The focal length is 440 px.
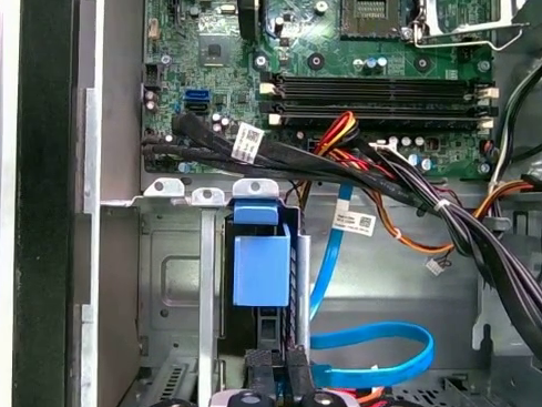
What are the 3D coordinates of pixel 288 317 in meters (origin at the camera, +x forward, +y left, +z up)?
(0.175, -0.007, -0.045)

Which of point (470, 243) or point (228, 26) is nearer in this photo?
point (470, 243)

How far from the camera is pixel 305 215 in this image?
323 millimetres

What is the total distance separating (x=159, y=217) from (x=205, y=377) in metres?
0.167

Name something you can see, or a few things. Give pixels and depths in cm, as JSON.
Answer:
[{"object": "disk", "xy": [263, 271], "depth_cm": 16.6}]

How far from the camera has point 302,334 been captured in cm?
17.7

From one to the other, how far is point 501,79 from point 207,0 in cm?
21.8

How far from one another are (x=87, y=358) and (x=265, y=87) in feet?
0.646

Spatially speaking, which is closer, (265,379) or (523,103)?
(265,379)

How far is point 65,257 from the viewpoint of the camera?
0.478ft

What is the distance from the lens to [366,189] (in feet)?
0.833

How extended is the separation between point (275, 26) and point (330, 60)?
45 millimetres

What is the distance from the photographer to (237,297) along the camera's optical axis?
0.164m

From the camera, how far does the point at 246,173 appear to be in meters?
0.247

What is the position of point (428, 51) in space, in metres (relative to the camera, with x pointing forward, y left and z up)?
(0.312, -0.111, 0.107)

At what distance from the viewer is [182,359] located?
313 millimetres

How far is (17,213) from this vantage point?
0.145m

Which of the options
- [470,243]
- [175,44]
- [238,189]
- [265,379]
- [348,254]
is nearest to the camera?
[265,379]
